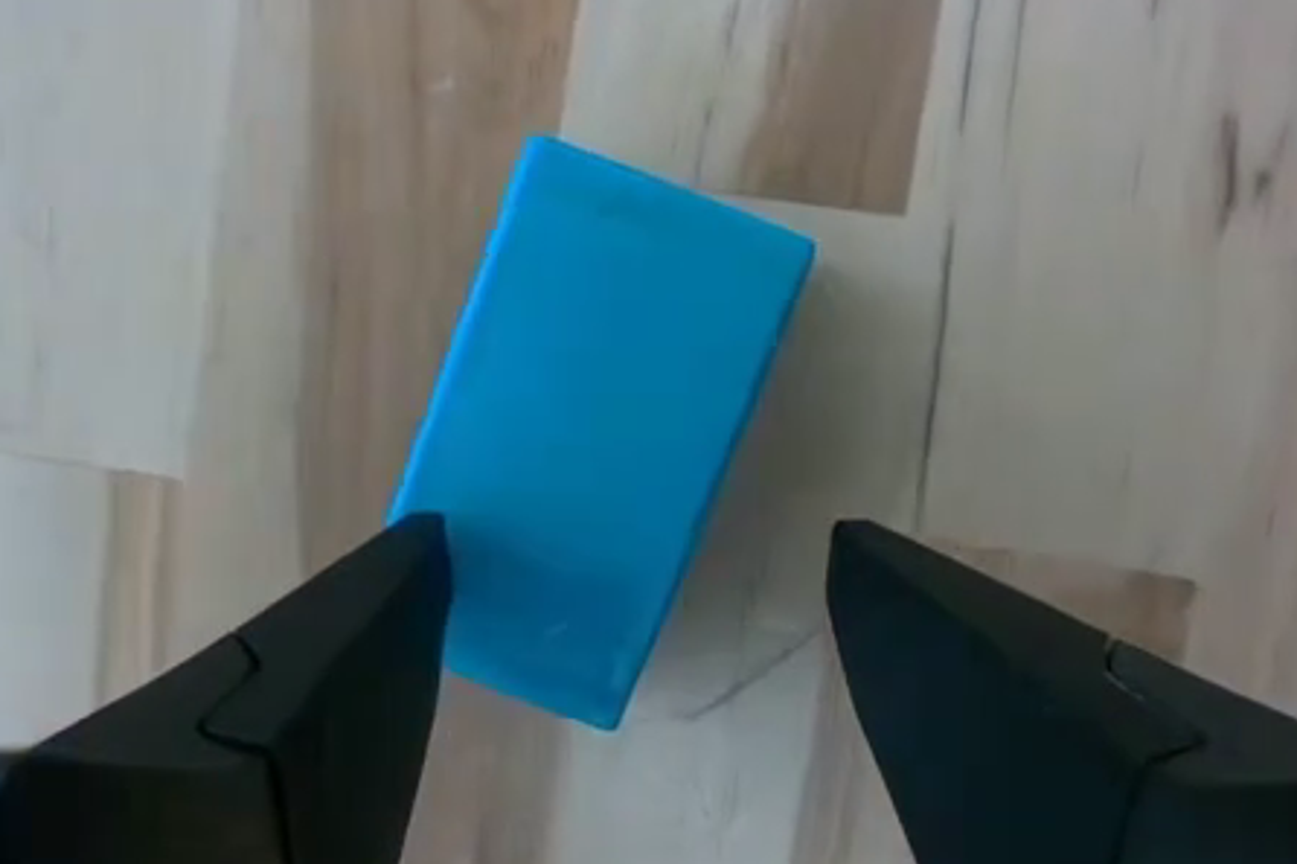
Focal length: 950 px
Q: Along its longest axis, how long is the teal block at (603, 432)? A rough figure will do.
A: approximately 6 cm
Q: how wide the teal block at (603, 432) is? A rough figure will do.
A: approximately 3 cm
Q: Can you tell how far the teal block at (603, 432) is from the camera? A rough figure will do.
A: approximately 10 cm
